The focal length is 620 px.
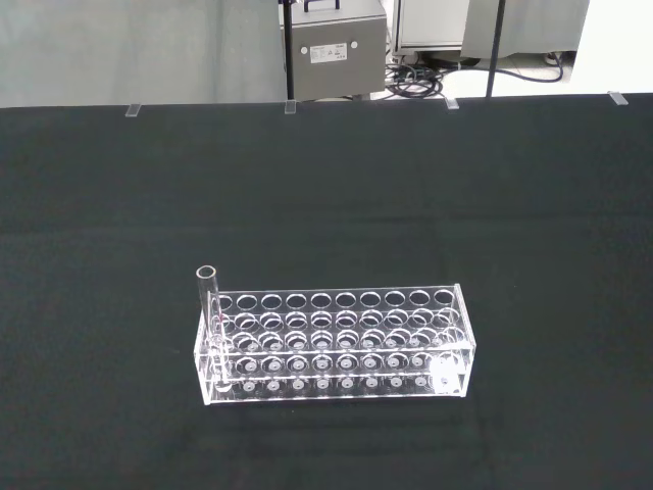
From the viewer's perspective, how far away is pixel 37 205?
848 millimetres

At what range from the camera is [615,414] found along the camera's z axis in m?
0.587

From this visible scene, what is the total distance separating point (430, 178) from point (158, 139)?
426 mm

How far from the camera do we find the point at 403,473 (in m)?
0.542

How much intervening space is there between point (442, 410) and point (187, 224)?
41.2 centimetres

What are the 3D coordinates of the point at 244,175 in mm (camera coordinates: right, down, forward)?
(-123, -103, 901)

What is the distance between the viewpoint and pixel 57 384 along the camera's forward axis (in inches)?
24.40

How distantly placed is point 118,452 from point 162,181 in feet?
1.421

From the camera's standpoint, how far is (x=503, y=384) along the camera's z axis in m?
0.613

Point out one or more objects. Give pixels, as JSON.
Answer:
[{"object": "clear plastic multi-hole rack", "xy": [338, 342]}]

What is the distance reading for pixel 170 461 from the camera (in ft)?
1.813

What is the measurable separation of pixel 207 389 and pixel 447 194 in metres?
0.438

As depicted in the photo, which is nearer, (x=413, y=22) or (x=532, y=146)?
(x=532, y=146)

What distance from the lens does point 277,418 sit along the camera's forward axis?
0.585 m

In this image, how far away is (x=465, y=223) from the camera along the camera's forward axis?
808mm

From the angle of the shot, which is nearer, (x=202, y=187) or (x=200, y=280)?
(x=200, y=280)

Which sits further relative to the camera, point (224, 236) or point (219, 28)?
point (219, 28)

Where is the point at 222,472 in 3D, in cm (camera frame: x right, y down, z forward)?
(-9.2, 19.6, 54.4)
